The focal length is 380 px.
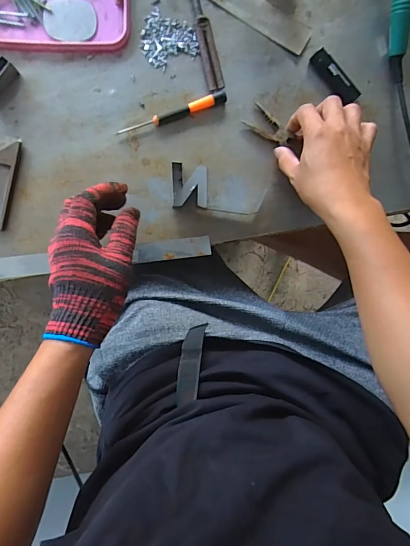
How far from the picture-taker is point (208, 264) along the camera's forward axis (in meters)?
0.555

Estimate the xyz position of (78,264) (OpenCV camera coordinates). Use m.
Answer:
(-0.113, -0.008, 0.335)

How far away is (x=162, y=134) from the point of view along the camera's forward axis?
478 mm

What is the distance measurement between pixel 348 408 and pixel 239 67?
0.444 metres

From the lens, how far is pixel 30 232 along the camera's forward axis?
18.68 inches

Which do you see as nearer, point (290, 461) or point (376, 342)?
point (290, 461)

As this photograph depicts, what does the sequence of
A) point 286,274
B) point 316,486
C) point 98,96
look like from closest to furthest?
1. point 316,486
2. point 98,96
3. point 286,274

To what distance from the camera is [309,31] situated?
47.9 cm

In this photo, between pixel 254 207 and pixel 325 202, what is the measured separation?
0.376ft

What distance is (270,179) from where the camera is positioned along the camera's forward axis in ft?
1.630

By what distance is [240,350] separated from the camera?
450 mm

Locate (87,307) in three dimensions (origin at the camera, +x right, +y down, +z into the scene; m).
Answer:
(-0.106, 0.031, 0.337)

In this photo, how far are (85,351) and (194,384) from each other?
0.130m

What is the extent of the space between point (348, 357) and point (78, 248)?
371 millimetres

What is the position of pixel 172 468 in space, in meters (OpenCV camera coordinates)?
(-0.026, 0.153, 0.293)

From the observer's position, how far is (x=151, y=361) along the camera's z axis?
459 millimetres

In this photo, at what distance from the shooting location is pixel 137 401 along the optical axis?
16.86 inches

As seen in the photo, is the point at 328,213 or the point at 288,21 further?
the point at 288,21

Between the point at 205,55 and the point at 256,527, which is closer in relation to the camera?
the point at 256,527

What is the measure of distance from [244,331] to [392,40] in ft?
1.366

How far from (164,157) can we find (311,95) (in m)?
0.208

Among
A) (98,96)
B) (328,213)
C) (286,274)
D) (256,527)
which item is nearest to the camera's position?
(256,527)

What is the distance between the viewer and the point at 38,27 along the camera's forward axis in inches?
17.73
